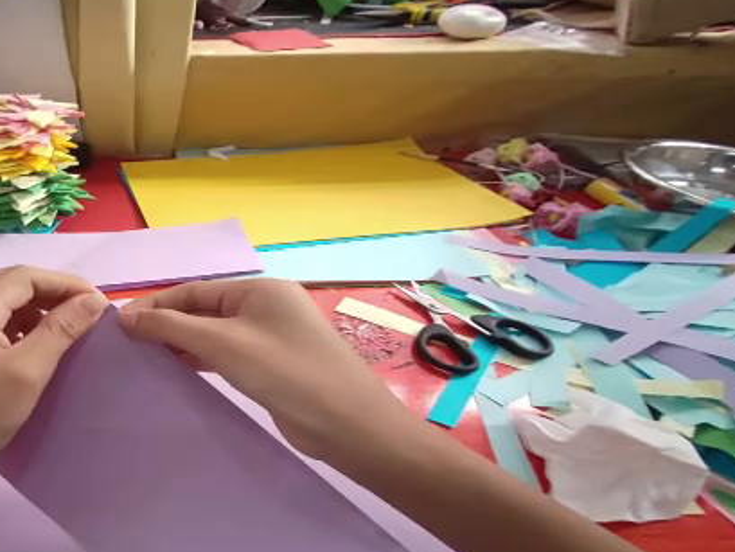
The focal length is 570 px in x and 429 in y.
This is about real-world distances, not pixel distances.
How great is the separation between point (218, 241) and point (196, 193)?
0.353ft

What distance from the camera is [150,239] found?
435 mm

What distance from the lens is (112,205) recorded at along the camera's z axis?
0.49 m

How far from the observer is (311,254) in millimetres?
473

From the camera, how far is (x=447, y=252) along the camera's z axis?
0.51 m

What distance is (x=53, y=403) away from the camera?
203 millimetres

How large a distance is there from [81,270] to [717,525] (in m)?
0.39

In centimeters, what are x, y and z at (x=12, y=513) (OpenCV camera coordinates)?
(-14.8, 13.9, 20.4)

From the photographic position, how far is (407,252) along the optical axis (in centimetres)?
50.2

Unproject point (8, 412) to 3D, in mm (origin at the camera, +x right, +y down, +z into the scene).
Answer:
(-117, 61, 164)

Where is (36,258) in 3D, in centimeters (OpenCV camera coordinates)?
(-23.8, -2.4, 38.4)

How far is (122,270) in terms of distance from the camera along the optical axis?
392 mm

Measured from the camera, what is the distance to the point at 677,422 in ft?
1.25

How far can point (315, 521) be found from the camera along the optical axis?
0.24 metres
